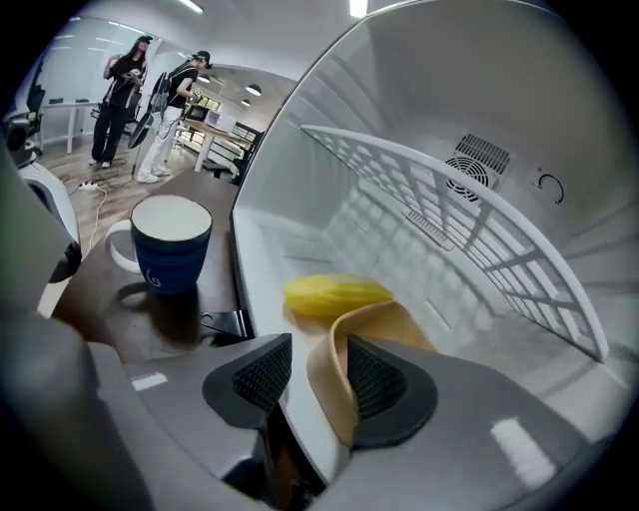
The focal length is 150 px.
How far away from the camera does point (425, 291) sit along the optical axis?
20.6 cm

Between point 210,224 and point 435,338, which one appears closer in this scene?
point 210,224

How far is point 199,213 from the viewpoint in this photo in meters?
0.125

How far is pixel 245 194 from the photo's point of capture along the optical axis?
23.1 cm

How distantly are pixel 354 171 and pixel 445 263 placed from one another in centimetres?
24.0

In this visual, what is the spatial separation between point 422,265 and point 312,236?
22.3 cm

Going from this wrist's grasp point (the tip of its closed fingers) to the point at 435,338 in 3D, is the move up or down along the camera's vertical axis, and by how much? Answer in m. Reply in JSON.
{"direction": "down", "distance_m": 0.072}

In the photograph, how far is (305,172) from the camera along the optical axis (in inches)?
9.87

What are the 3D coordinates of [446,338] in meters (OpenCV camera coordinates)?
(0.189, 0.122, 0.169)

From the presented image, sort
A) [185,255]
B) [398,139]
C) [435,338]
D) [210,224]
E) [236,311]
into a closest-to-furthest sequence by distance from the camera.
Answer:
[185,255]
[210,224]
[236,311]
[435,338]
[398,139]

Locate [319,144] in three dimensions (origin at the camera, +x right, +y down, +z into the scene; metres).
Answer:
(-0.002, -0.193, 0.223)

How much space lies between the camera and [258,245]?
0.203 m

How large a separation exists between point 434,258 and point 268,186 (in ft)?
0.984

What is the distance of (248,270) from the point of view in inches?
6.35

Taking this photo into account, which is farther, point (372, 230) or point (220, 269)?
point (372, 230)

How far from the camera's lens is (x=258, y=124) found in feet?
8.688

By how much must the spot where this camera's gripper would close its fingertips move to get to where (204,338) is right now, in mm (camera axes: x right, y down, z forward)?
(-113, 32, 15)

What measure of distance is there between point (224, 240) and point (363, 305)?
25.2 centimetres

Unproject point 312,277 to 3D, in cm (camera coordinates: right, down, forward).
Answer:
(-0.9, 2.3, 15.9)

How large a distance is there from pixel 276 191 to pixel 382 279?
0.250 meters

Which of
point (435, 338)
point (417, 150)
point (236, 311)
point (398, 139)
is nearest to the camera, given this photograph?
point (236, 311)

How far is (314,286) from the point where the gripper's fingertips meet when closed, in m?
0.046

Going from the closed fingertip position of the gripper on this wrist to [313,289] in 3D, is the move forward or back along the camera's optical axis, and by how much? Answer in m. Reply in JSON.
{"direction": "forward", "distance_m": 0.037}

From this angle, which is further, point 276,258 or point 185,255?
point 276,258

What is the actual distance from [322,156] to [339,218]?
0.143 meters

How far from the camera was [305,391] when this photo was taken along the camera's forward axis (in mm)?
95

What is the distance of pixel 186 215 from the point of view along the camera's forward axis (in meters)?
0.112
